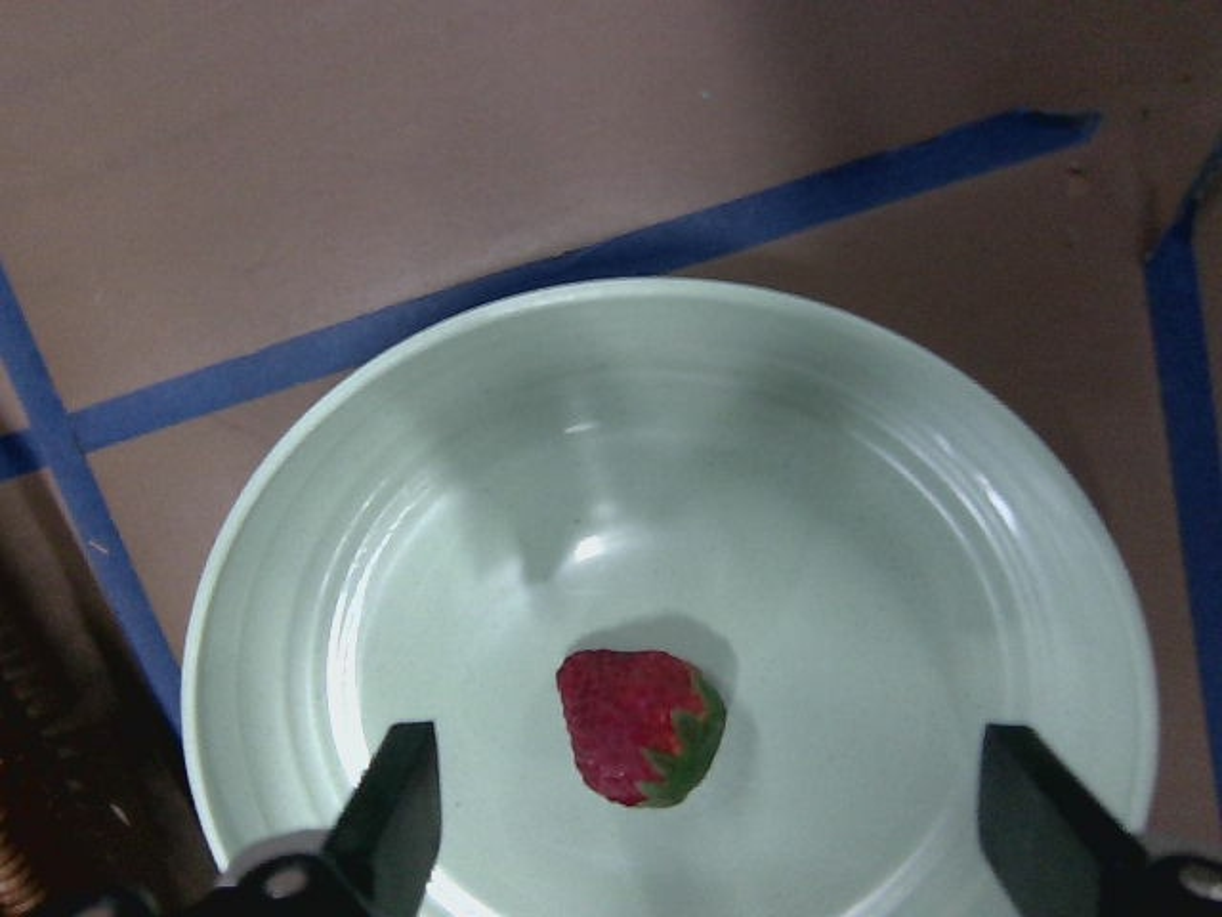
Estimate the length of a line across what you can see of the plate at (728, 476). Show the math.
Physical size ≈ 18.5 cm
Edges: (197, 597), (1133, 597)
Size in pixels = 1133 − 197 = 936 px
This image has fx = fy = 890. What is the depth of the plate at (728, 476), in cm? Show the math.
Depth = focal length × physical size ÷ size in pixels = 890 × 18.5 ÷ 936 = 17.6 cm
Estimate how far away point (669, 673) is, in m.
0.19
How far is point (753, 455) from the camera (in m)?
0.18
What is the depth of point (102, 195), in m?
0.18
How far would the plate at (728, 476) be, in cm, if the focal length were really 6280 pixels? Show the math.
Depth = focal length × physical size ÷ size in pixels = 6280 × 18.5 ÷ 936 = 124.1 cm
